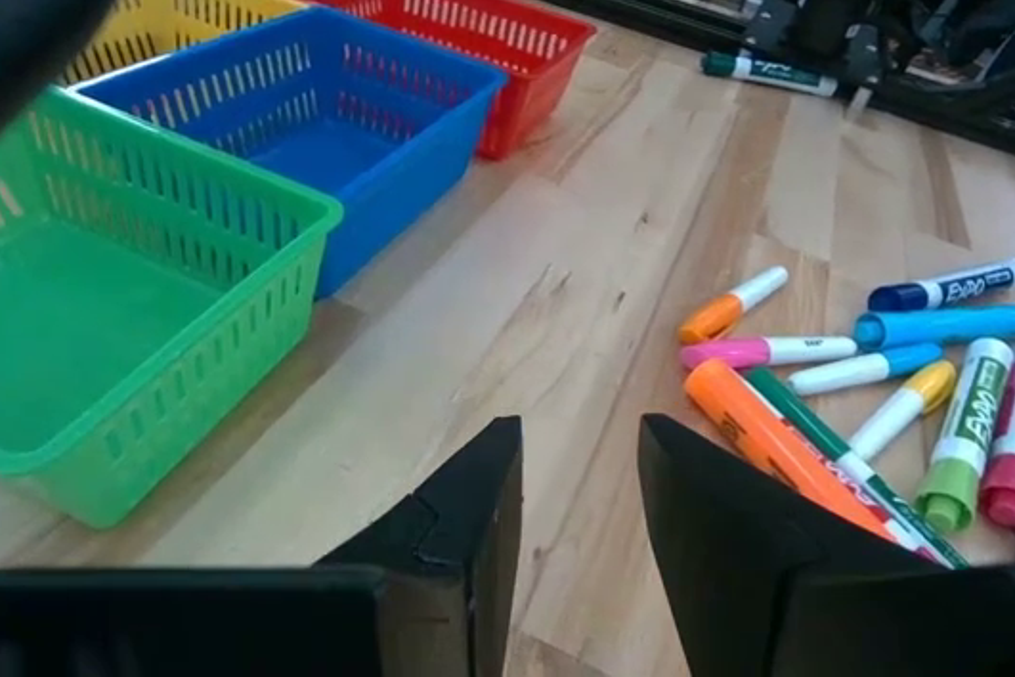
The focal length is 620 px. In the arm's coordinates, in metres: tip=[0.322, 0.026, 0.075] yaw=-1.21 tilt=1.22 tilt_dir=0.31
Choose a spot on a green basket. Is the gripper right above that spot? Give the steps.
Green basket: at (88, 314)
Where the gripper would land: (522, 652)
Offset right in the image ≈ -0.156 m
Offset up in the image ≈ 0.097 m
Image right, in the arm's axes = (cos(yaw), sin(yaw)) = (cos(-1.21), sin(-1.21)) = (0.353, -0.936)
Image up, in the arm's axes = (-sin(yaw), cos(yaw)) = (0.936, 0.353)
Move = offset right × image right + offset up × image up = -0.156 × (0.353, -0.936) + 0.097 × (0.936, 0.353) = (0.036, 0.180) m
Goal = tip + move = (0.322, 0.026) + (0.036, 0.180) = (0.358, 0.206) m
Distance to move = √(0.036² + 0.180²) = 0.184 m
Lined up (within 0.02 m)? 0.184 ≥ 0.02, so no
